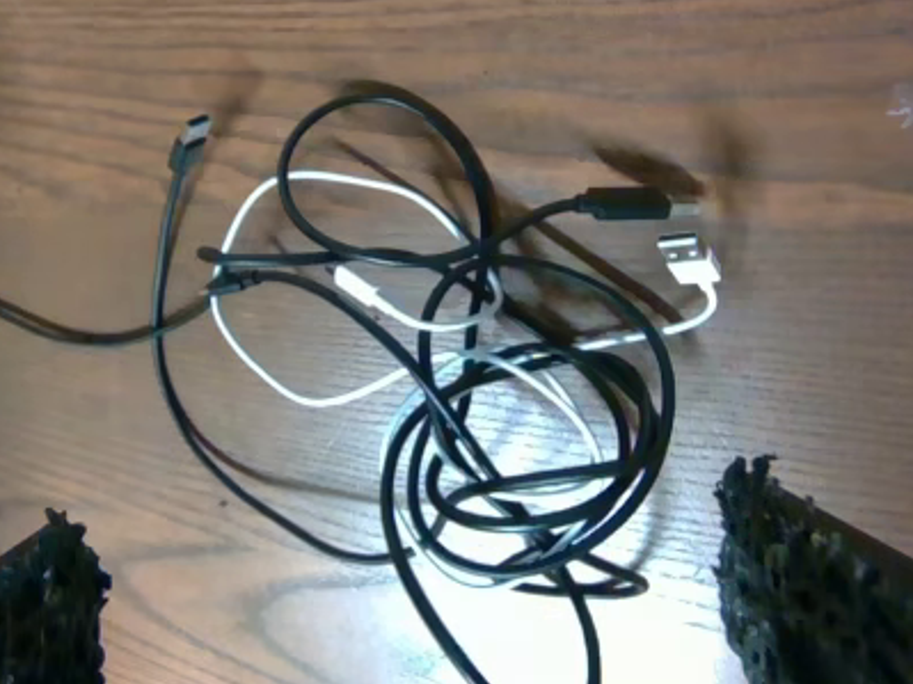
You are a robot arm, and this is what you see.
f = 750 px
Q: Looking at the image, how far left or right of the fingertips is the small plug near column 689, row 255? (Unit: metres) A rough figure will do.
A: It comes to 0.11 m to the right.
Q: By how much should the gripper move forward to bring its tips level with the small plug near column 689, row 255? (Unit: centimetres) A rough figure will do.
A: Something like 17 cm.
